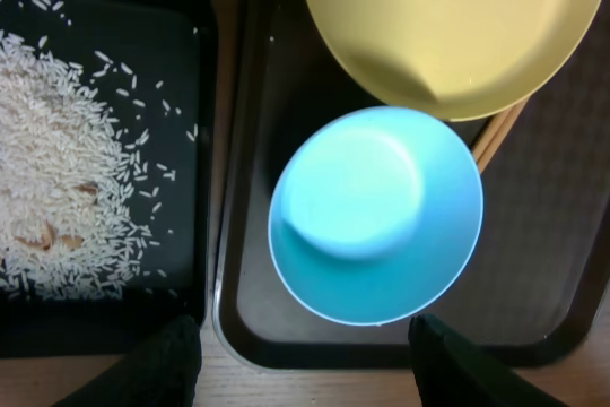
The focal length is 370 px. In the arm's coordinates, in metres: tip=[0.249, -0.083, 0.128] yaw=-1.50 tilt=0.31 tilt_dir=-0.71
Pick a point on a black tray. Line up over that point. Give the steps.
Black tray: at (566, 173)
Where the gripper would land: (251, 206)
Error right in the picture ≈ 0.228 m
Error up in the picture ≈ 0.016 m
Picture right, in the arm's axes = (cos(yaw), sin(yaw)) = (cos(-1.50), sin(-1.50)) = (0.071, -0.997)
Picture up, in the arm's axes = (-sin(yaw), cos(yaw)) = (0.997, 0.071)
Move = error right × picture right + error up × picture up = 0.228 × (0.071, -0.997) + 0.016 × (0.997, 0.071) = (0.032, -0.226) m
New position = tip + move = (0.249, -0.083) + (0.032, -0.226) = (0.281, -0.309) m
Length of the move = √(0.032² + (-0.226)²) = 0.228 m
Lined up already (within 0.02 m)? 0.228 ≥ 0.02, so no
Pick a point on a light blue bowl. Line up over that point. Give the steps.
Light blue bowl: at (375, 210)
Where the gripper would land: (251, 206)
Error right in the picture ≈ 0.080 m
Error up in the picture ≈ -0.006 m
Picture right, in the arm's axes = (cos(yaw), sin(yaw)) = (cos(-1.50), sin(-1.50)) = (0.071, -0.997)
Picture up, in the arm's axes = (-sin(yaw), cos(yaw)) = (0.997, 0.071)
Move = error right × picture right + error up × picture up = 0.080 × (0.071, -0.997) + (-0.006) × (0.997, 0.071) = (0.000, -0.080) m
New position = tip + move = (0.249, -0.083) + (0.000, -0.080) = (0.249, -0.163) m
Length of the move = √(0.000² + (-0.080)²) = 0.080 m
Lined up already (within 0.02 m)? 0.080 ≥ 0.02, so no
